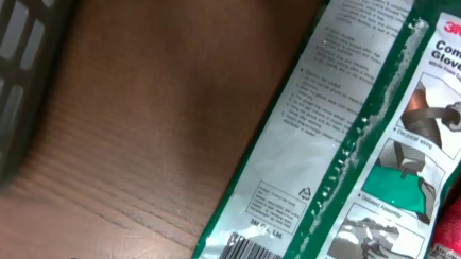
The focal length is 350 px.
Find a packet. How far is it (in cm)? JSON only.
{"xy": [420, 39], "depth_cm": 22.2}
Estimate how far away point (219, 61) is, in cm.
23.7
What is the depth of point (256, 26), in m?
0.239
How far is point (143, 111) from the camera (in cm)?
23.5
